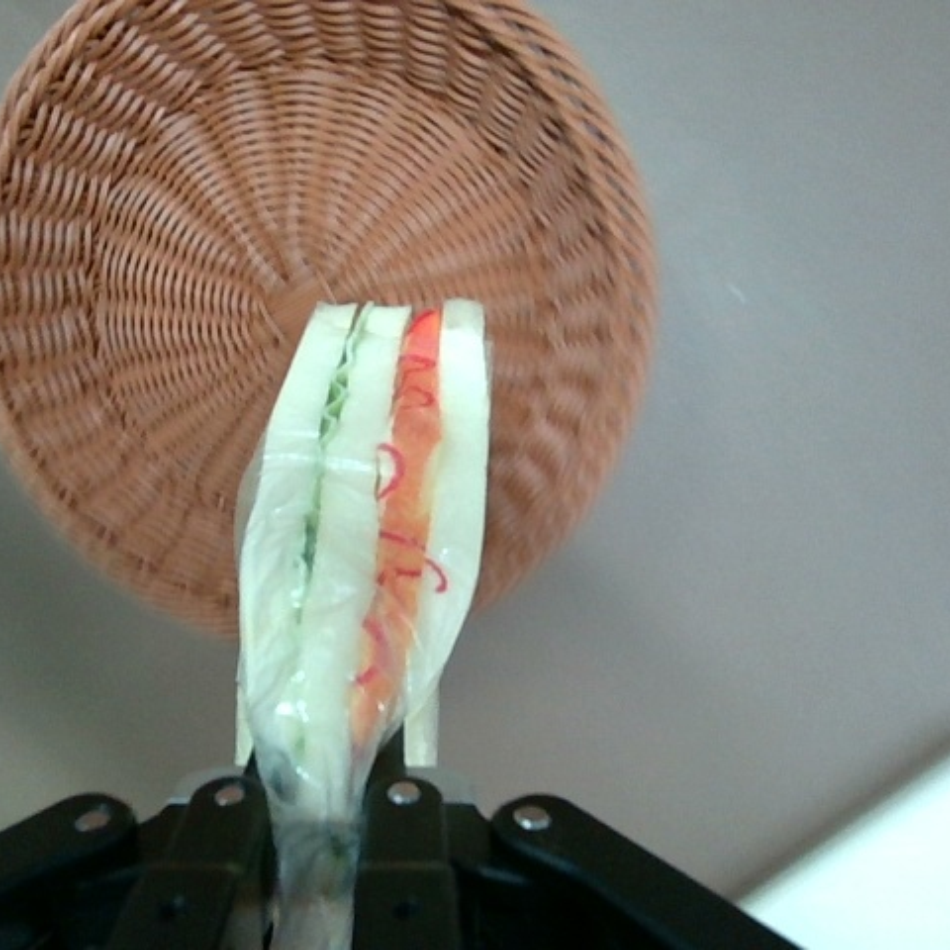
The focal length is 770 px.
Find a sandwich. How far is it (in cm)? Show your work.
Location: (363, 535)
Edge pixels: (239, 615), (460, 631)
Apparent size = sqrt((460 - 239)**2 + (631 - 615)**2) = 222 px
Real size ~ 4.4 cm
Depth = focal length * real size / apparent size = 770 * 4.4 / 222 = 15.3 cm
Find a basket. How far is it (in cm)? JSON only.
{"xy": [135, 299], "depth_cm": 36.5}
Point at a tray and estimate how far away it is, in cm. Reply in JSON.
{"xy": [925, 861], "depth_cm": 39.2}
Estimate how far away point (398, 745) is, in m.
0.132
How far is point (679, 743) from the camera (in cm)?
39.6
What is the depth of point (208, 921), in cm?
8.3
